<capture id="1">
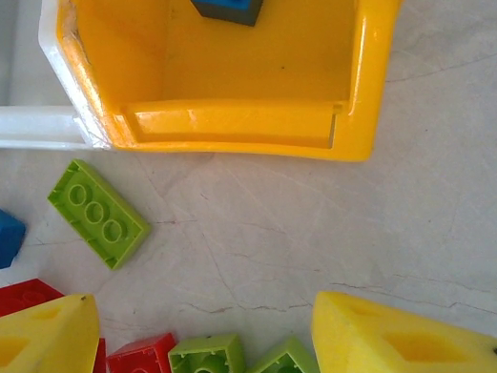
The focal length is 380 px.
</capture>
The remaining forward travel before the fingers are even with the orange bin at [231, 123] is 85 mm.
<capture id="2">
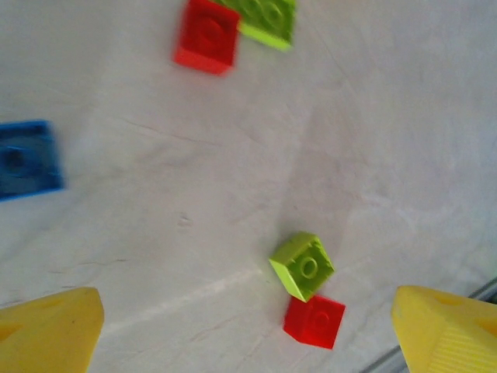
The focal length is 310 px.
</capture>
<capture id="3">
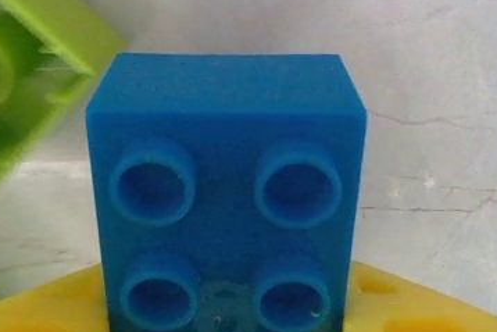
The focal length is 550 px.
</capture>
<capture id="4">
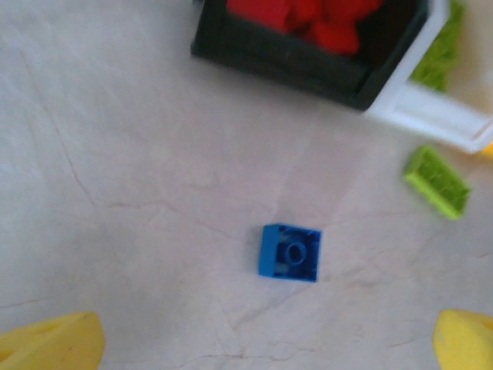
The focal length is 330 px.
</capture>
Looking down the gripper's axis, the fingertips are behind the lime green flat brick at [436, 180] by 182 mm.
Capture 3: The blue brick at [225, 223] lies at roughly 66 mm from the camera.
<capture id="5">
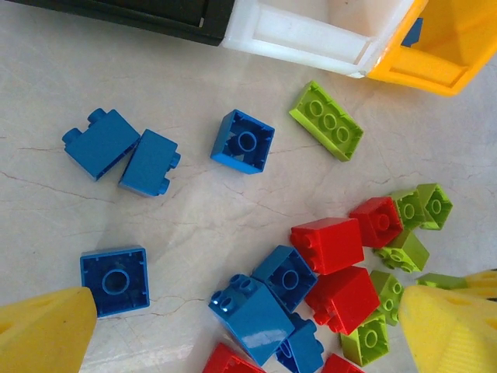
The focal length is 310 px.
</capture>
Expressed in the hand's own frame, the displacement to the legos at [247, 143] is 2 mm to the right, 11 mm up and 126 mm forward.
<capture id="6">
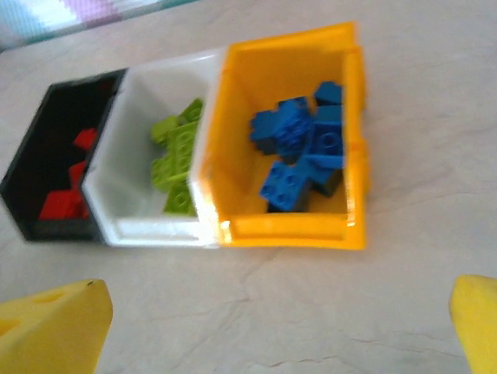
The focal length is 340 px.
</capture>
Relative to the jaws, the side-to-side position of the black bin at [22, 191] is 272 mm to the left.
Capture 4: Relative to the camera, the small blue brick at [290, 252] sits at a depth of 197 mm.
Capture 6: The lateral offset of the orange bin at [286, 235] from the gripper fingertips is 8 mm to the right.
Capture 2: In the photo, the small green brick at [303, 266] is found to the right of the gripper.
